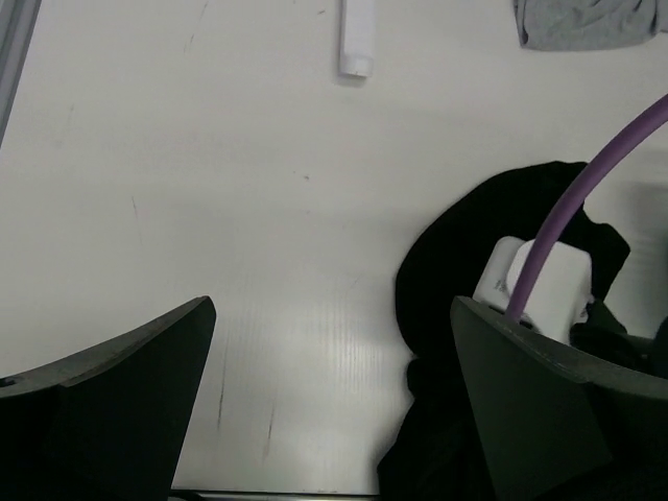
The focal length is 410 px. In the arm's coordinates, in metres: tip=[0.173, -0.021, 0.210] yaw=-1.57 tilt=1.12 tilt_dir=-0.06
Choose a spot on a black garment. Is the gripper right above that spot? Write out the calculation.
Black garment: at (434, 461)
Spot straight below the gripper: (306, 332)
Gap right in the picture ~ 0.096 m
Gap up in the picture ~ -0.098 m
Picture right, in the arm's axes = (cos(yaw), sin(yaw)) = (cos(-1.57), sin(-1.57)) = (0.001, -1.000)
Picture up, in the arm's axes = (-sin(yaw), cos(yaw)) = (1.000, 0.001)
Move = gap right * picture right + gap up * picture up = 0.096 * (0.001, -1.000) + (-0.098) * (1.000, 0.001) = (-0.098, -0.096) m
New position = tip + move = (0.173, -0.021) + (-0.098, -0.096) = (0.075, -0.117) m
Distance to move = sqrt((-0.098)**2 + (-0.096)**2) = 0.137 m
Lined up (within 0.02 m)? 0.137 >= 0.02, so no
